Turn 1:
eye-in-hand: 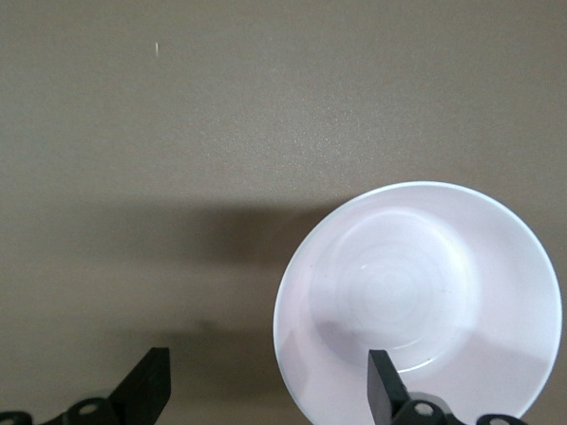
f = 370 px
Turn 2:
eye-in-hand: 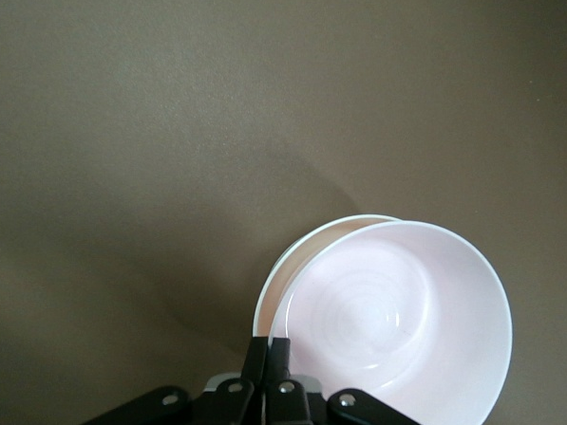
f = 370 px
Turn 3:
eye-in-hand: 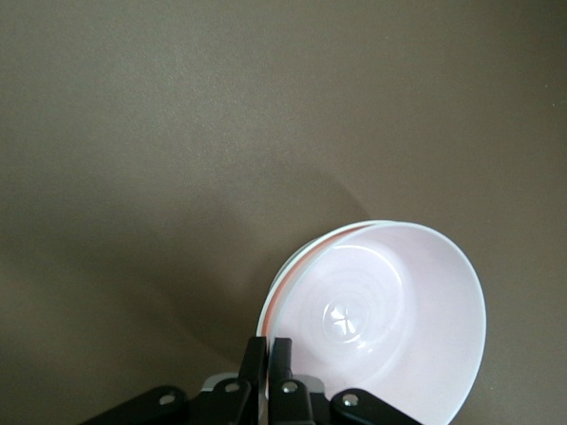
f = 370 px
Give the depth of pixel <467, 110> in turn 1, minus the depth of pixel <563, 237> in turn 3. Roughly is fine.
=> -6 cm.
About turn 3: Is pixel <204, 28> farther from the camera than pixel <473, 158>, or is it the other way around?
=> Pixel <473, 158>.
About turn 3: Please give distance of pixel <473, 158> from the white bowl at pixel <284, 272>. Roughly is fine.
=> 14 cm.
